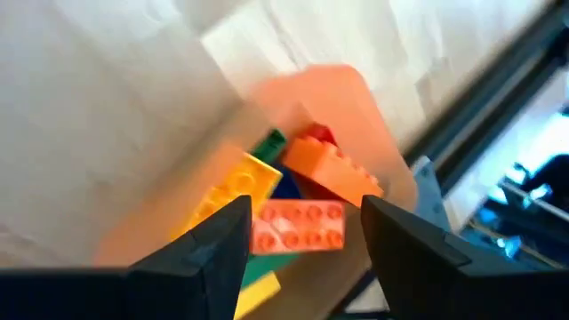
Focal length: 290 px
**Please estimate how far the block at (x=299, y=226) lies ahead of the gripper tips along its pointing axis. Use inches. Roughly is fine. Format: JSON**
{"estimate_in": 2}

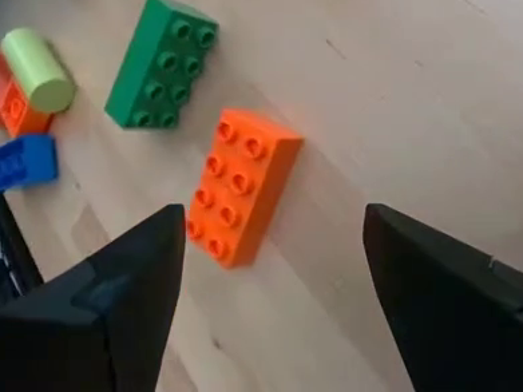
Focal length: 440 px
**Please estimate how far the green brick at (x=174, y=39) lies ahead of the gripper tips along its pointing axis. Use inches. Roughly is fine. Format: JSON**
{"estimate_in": 4}

